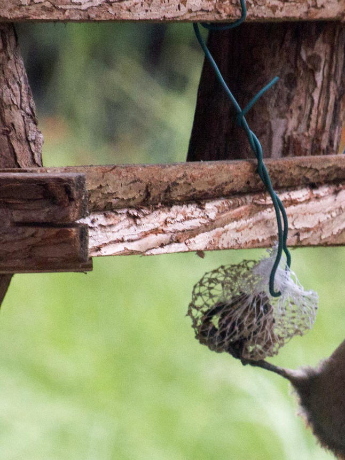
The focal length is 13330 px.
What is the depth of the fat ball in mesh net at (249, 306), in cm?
561.4
